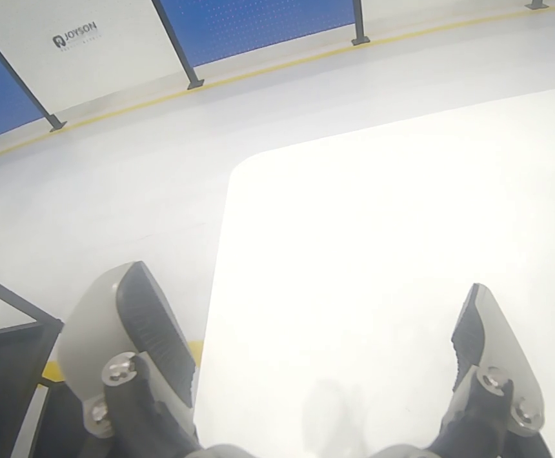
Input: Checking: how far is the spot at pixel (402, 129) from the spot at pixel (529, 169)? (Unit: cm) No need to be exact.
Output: 17 cm
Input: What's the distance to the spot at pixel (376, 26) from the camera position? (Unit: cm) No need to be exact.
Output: 261 cm
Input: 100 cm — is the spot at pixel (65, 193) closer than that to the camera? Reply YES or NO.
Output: NO
